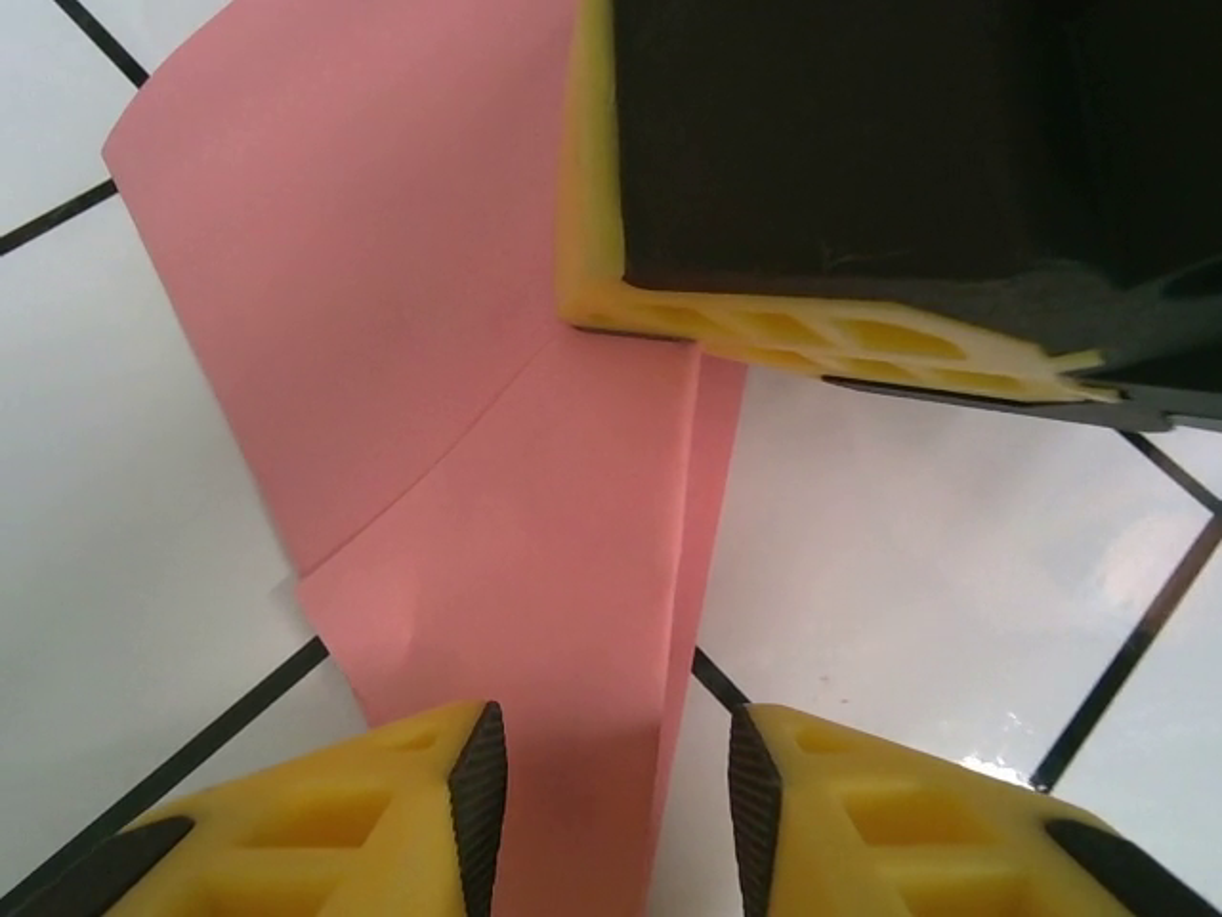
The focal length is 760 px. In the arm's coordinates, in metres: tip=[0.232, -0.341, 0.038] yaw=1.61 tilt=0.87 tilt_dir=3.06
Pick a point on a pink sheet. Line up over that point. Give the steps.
Pink sheet: at (489, 478)
Spot straight below the gripper: (594, 746)
Gap right in the image ~ -0.018 m
Gap up in the image ~ 0.044 m
Image right, in the arm's axes = (cos(yaw), sin(yaw)) = (cos(1.61), sin(1.61)) = (-0.039, 0.999)
Image up, in the arm's axes = (-sin(yaw), cos(yaw)) = (-0.999, -0.039)
Move = gap right * image right + gap up * image up = -0.018 * (-0.039, 0.999) + 0.044 * (-0.999, -0.039) = (-0.043, -0.020) m
Goal = tip + move = (0.232, -0.341) + (-0.043, -0.020) = (0.189, -0.361) m
Distance to move = sqrt((-0.043)**2 + (-0.020)**2) = 0.047 m
Lined up before the move (within 0.02 m)? 0.047 >= 0.02, so no
